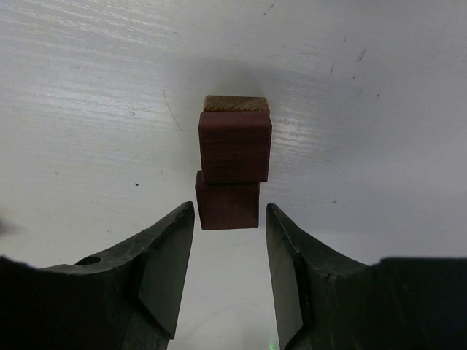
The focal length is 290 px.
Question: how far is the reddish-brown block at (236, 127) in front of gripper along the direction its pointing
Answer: Looks like 0.7 centimetres.

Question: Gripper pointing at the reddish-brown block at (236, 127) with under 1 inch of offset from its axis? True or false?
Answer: false

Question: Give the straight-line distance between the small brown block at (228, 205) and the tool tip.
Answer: That's about 1.0 centimetres.

